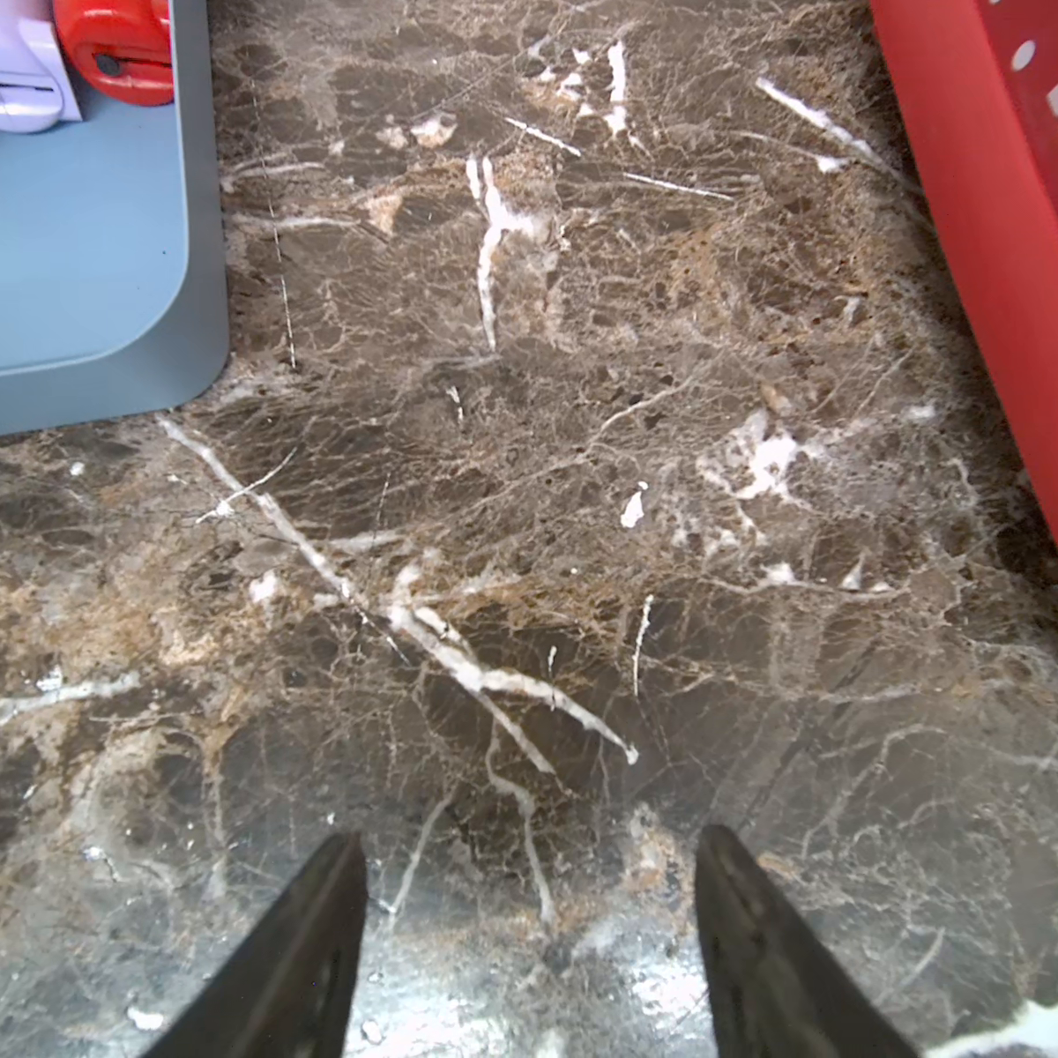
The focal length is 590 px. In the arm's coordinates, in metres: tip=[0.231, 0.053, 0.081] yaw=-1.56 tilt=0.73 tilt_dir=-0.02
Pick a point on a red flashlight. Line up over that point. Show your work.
Red flashlight: pixel (115, 60)
Going straight down, the gripper lands at: (525, 794)
Error right in the image: about -0.134 m
Error up in the image: about 0.207 m
Image right, in the arm's axes = (cos(yaw), sin(yaw)) = (cos(-1.56), sin(-1.56)) = (0.011, -1.000)
Image up, in the arm's axes = (-sin(yaw), cos(yaw)) = (1.000, 0.011)
Move = error right * image right + error up * image up = -0.134 * (0.011, -1.000) + 0.207 * (1.000, 0.011) = (0.206, 0.136) m
Target = tip + move = (0.231, 0.053) + (0.206, 0.136) = (0.437, 0.189) m
Distance to move = sqrt(0.206^2 + 0.136^2) = 0.247 m
Lined up before moving (within 0.02 m)? 0.247 >= 0.02, so no
